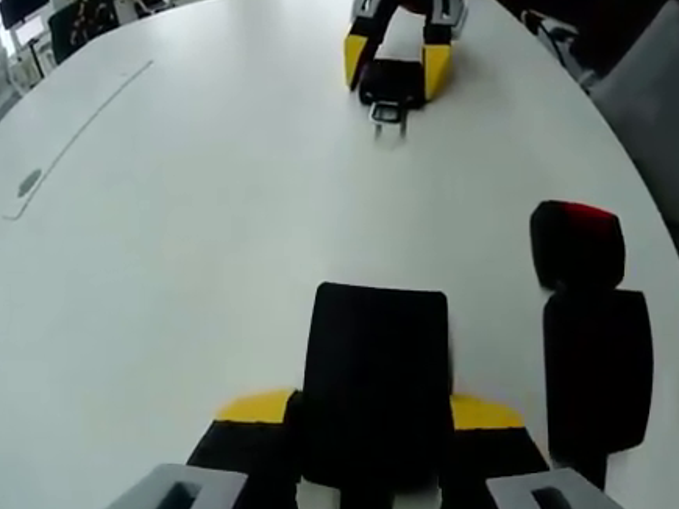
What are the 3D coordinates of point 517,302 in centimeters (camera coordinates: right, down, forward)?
(8.7, 2.4, 14.5)

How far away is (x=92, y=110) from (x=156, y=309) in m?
0.349

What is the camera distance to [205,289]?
0.526 feet

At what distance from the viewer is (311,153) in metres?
0.212

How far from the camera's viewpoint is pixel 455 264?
15.9 cm

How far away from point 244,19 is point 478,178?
1.611ft

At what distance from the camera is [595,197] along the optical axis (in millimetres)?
179

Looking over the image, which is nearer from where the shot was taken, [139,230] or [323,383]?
[323,383]

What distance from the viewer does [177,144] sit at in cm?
23.4

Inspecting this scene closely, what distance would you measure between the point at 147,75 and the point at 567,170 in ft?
1.595

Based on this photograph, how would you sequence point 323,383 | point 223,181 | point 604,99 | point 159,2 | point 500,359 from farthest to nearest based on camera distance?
point 159,2 → point 604,99 → point 223,181 → point 500,359 → point 323,383

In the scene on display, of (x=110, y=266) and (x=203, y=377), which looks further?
(x=110, y=266)

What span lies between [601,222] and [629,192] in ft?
0.359

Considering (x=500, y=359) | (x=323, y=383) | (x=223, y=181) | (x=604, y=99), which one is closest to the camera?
(x=323, y=383)

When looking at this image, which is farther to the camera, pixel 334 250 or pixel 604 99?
pixel 604 99

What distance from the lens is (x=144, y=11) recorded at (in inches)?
99.90

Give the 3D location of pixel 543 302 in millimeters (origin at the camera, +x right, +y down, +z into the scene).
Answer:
(103, 25, 143)

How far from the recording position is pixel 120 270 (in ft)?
0.559

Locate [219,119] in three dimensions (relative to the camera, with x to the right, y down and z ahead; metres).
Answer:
(-0.103, -0.112, 0.248)

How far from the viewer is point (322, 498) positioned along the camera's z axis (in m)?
0.104

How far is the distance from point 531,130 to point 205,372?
0.915 ft

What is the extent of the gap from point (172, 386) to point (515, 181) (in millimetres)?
229

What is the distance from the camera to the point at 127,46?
0.479 meters
